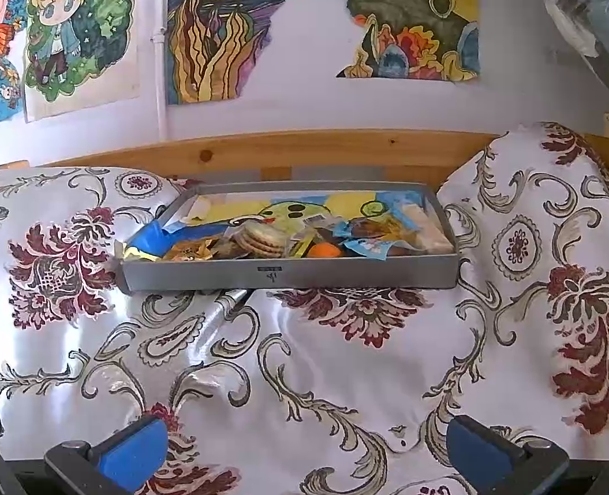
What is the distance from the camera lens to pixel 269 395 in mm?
333

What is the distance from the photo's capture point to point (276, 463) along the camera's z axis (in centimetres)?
27.4

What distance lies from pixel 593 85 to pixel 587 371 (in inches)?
24.84

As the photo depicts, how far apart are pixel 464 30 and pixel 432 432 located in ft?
2.115

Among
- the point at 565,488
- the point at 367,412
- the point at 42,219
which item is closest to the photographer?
the point at 565,488

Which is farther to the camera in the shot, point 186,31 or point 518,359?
point 186,31

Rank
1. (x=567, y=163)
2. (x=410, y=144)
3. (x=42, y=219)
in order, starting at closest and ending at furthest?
(x=567, y=163) → (x=42, y=219) → (x=410, y=144)

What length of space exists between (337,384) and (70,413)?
9.17 inches

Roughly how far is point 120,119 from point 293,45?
1.084ft

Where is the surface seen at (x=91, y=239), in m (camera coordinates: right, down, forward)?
(-0.258, -0.017, 0.482)

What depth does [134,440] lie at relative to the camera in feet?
0.319

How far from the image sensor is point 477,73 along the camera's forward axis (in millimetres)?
655

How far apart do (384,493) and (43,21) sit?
948 millimetres

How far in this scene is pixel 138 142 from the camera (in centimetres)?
72.6

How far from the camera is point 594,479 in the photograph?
0.206 ft

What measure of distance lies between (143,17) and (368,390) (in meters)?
0.714

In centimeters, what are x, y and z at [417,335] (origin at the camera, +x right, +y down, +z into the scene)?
(9.6, 7.3, 35.2)

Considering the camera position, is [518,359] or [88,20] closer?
[518,359]

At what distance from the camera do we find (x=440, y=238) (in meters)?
0.428

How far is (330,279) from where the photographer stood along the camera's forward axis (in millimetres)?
419

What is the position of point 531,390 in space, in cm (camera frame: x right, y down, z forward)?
(17.2, 10.2, 28.0)

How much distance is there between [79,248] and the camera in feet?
1.551

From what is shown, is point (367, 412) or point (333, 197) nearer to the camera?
point (367, 412)
